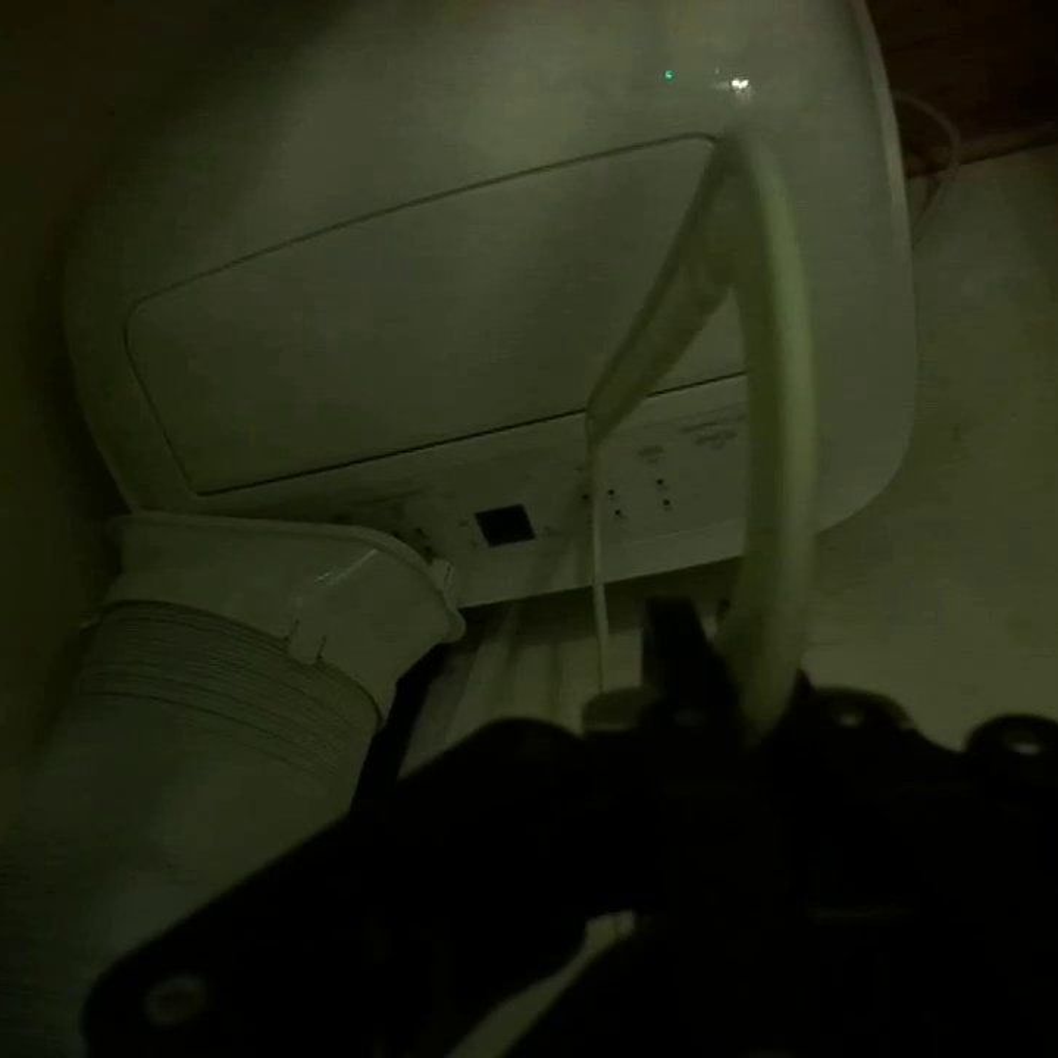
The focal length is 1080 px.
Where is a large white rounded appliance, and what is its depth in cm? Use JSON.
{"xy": [373, 244], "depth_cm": 47.4}
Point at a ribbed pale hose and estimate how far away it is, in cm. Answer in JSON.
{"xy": [203, 758], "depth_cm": 48.3}
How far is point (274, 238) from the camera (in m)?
0.49
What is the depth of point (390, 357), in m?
0.50
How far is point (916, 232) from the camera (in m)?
0.91
